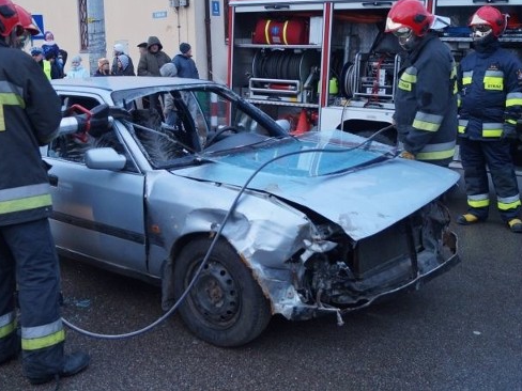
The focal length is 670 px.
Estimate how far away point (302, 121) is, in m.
8.141
